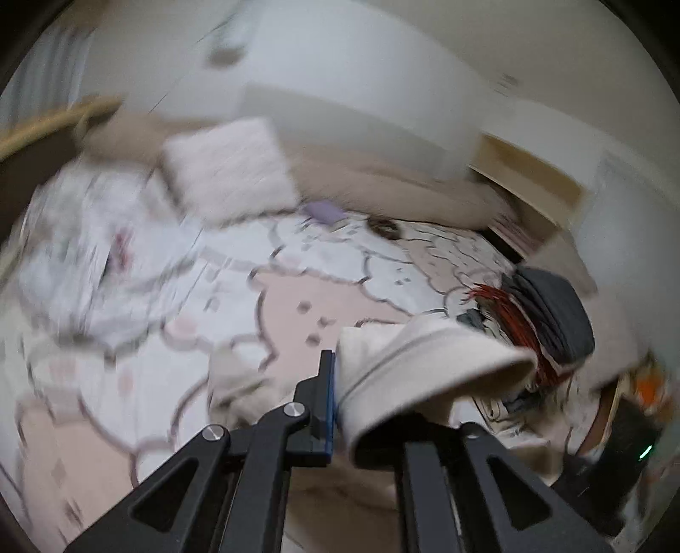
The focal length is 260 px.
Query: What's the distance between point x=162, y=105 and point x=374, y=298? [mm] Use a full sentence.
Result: Point x=374, y=298 lies at a distance from point x=162, y=105 of about 1171 mm.
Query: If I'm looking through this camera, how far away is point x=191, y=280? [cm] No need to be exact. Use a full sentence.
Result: In camera coordinates, point x=191, y=280 has a depth of 48 cm.
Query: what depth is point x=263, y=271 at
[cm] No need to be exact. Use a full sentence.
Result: The distance from the camera to point x=263, y=271 is 58 cm.
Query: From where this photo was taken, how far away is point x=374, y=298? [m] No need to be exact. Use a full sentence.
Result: Along the camera's viewing axis, point x=374, y=298 is 0.63 m out.
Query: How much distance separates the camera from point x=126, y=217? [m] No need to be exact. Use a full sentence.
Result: The distance between the lens and point x=126, y=217 is 0.44 m.
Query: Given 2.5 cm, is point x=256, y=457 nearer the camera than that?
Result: No.
